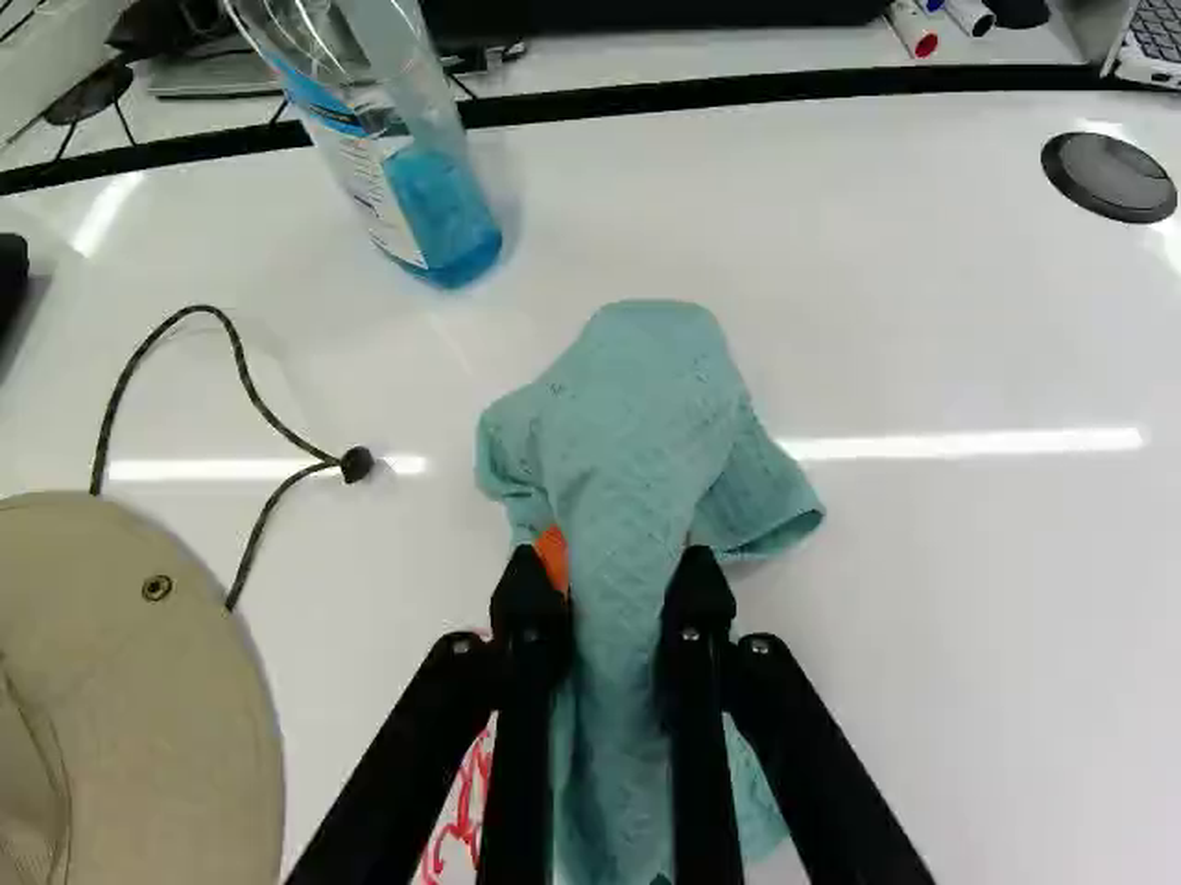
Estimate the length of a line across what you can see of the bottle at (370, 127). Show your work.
True span ≈ 6.7 cm
Opposite edges: (326, 155), (446, 79)
Span in pixels = √((446 − 326)² + (155 − 79)²) = 142 px
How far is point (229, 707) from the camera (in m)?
0.189
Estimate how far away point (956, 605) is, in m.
0.193
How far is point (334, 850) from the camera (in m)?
0.079
